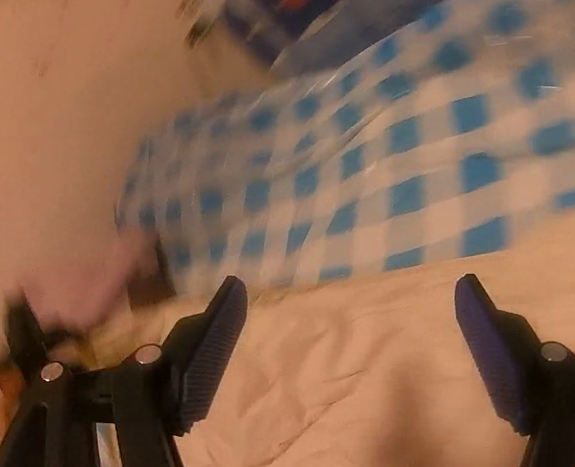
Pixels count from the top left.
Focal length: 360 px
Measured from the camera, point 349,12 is 71.9 centimeters away.
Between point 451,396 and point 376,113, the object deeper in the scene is point 376,113.
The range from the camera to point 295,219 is 68.5 centimeters.
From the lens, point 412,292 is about 37.1 centimeters away.
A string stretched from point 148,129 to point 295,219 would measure 78.0 centimeters.
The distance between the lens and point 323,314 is 43.0 centimeters.
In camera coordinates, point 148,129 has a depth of 117.4 centimeters.
